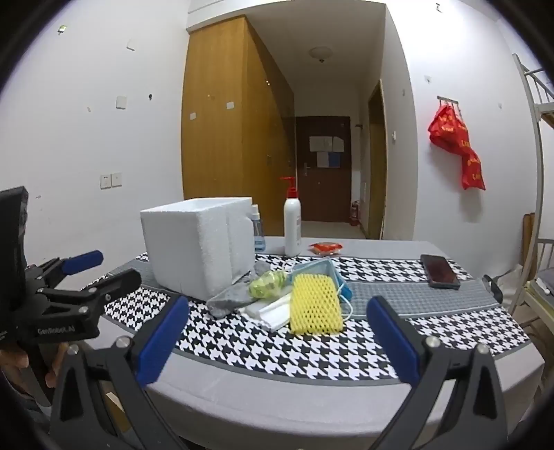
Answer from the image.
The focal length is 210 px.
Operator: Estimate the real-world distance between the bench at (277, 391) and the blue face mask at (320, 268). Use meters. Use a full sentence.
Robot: From the bench at (277, 391) to the blue face mask at (320, 268) it is 0.257 meters.
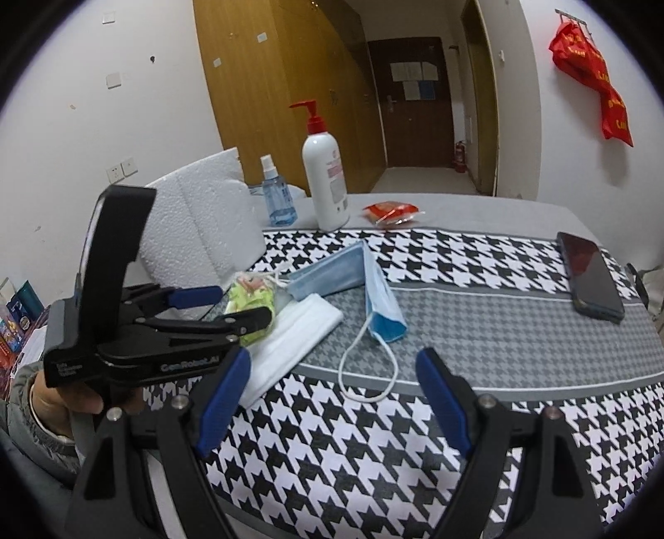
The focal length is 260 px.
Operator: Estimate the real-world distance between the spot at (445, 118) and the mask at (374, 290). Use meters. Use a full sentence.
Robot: From the spot at (445, 118) to the mask at (374, 290) it is 3.769 meters.
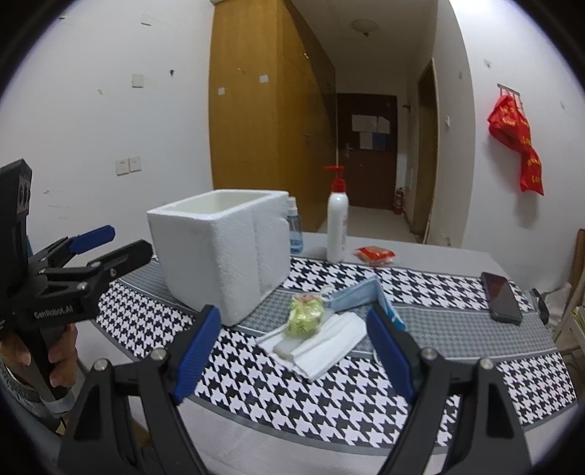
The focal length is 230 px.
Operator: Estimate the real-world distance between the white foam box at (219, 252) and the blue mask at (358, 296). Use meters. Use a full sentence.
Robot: From the white foam box at (219, 252) to the blue mask at (358, 296) it is 0.213 meters.
